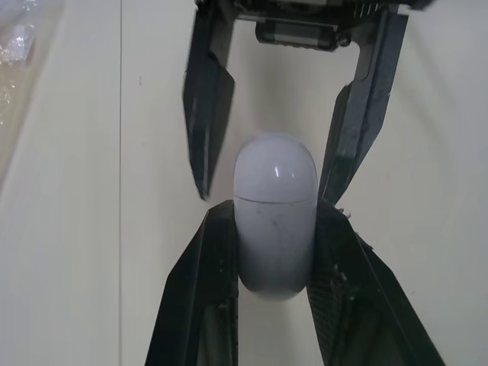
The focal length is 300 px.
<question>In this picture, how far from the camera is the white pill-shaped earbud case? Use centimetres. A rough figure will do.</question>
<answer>It's about 7 centimetres away.</answer>
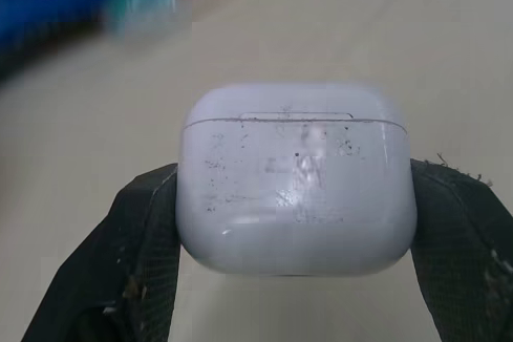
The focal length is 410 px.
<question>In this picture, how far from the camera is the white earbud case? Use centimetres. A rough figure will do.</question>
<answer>It's about 8 centimetres away.</answer>
